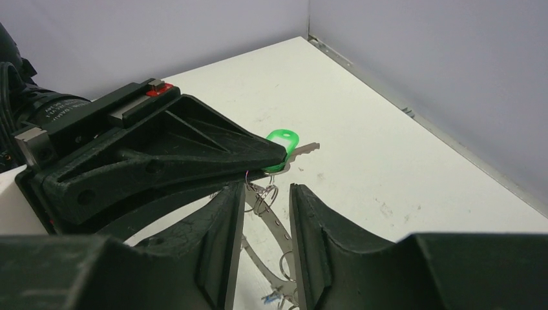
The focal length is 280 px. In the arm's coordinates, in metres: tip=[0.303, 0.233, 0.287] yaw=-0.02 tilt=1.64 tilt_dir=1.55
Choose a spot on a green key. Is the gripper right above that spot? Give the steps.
Green key: pixel (282, 141)
Going straight down, the gripper lands: below the image
Error right in the image ~ 0.010 m
Error up in the image ~ 0.051 m
Image right, in the arm's axes = (cos(yaw), sin(yaw)) = (cos(-0.02), sin(-0.02)) = (1.000, -0.020)
Image up, in the arm's axes = (-sin(yaw), cos(yaw)) = (0.020, 1.000)
Move = error right * image right + error up * image up = 0.010 * (1.000, -0.020) + 0.051 * (0.020, 1.000) = (0.011, 0.051) m
Goal = tip + move = (0.303, 0.233) + (0.011, 0.051) = (0.314, 0.284) m
Distance to move = sqrt(0.011**2 + 0.051**2) = 0.052 m
Lined up (within 0.02 m)? 0.052 >= 0.02, so no
